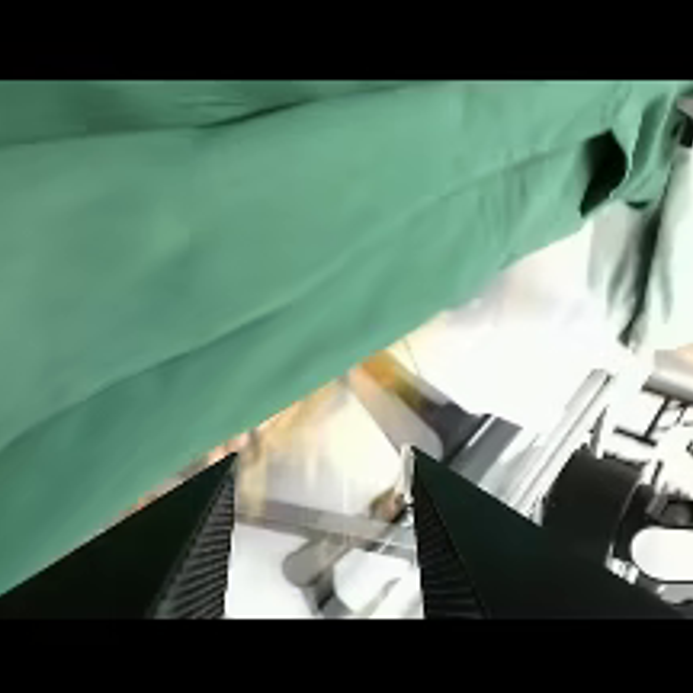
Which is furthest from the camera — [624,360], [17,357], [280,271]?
[624,360]

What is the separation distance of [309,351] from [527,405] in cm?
41.5

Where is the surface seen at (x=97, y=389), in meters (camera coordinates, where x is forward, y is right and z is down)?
(0.242, -0.079, 0.014)

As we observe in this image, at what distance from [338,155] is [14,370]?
5.84 inches

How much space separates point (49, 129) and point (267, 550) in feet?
0.947

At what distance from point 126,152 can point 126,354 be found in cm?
6.3

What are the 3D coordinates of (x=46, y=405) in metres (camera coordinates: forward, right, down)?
(0.225, -0.089, 0.018)

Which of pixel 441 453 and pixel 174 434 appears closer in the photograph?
pixel 174 434

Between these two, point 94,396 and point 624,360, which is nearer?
point 94,396

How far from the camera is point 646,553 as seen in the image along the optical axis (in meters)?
0.750

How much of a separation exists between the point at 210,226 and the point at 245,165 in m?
0.024

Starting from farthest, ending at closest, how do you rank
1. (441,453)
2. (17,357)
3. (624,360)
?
(624,360) → (441,453) → (17,357)

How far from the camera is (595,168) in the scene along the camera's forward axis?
58.6cm

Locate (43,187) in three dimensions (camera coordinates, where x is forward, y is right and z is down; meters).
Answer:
(0.200, -0.079, -0.042)

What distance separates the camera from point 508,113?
40.9cm

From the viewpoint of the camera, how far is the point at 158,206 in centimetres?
23.4

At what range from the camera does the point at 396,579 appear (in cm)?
55.7

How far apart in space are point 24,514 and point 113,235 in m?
0.091

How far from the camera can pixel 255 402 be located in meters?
0.318

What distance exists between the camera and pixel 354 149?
1.002 feet

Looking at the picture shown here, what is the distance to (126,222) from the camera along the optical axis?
225mm

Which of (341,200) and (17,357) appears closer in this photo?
(17,357)

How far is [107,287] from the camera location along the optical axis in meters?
0.227
